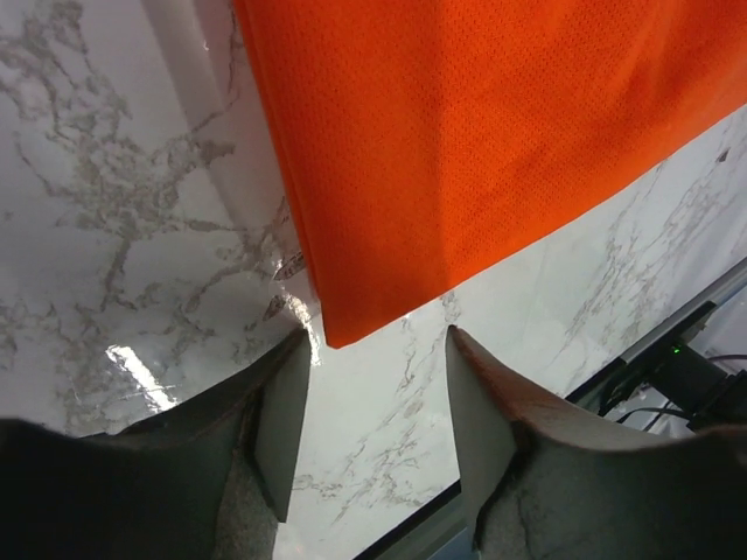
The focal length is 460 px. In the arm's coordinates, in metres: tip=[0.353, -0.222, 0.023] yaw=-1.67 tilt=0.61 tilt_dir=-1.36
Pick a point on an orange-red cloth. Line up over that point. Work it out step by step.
Orange-red cloth: at (447, 131)
Spot straight below the gripper: (374, 337)
Error right in the picture ≈ 0.021 m
Error up in the picture ≈ 0.064 m
Picture right, in the arm's axes = (cos(yaw), sin(yaw)) = (cos(-1.67), sin(-1.67)) = (-0.099, -0.995)
Picture up, in the arm's axes = (-sin(yaw), cos(yaw)) = (0.995, -0.099)
Move = error right × picture right + error up × picture up = 0.021 × (-0.099, -0.995) + 0.064 × (0.995, -0.099) = (0.062, -0.027) m
New position = tip + move = (0.353, -0.222) + (0.062, -0.027) = (0.415, -0.249) m
Distance to move = √(0.062² + (-0.027)²) = 0.068 m
Lined up to begin with (within 0.02 m)? 0.068 ≥ 0.02, so no
